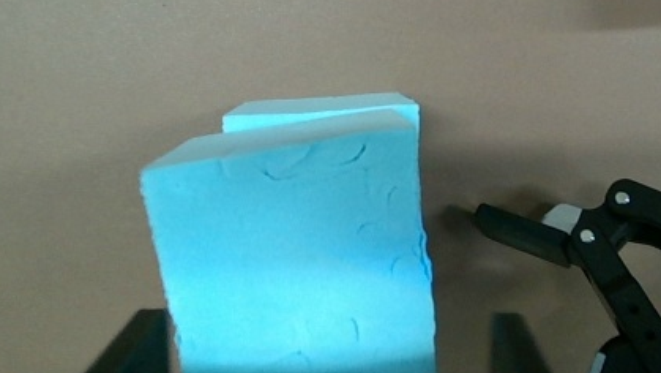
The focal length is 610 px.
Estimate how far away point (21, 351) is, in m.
0.248
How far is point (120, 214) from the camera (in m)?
0.247
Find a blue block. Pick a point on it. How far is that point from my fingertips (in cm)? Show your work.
Where the fingertips would meet: at (331, 331), depth: about 16.4 cm
Blue block: at (292, 255), depth: about 12.8 cm
Forward = object depth - fingertip depth = 12.8 - 16.4 = -3.6 cm
Right of the fingertips: about -0.6 cm
Down from the fingertips: about -3.0 cm
Straight-line distance = sqrt(forward^2 + right^2 + down^2) = sqrt((-3.6)^2 + (-0.6)^2 + (-3.0)^2) = 4.7 cm
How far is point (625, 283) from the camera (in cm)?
18.4
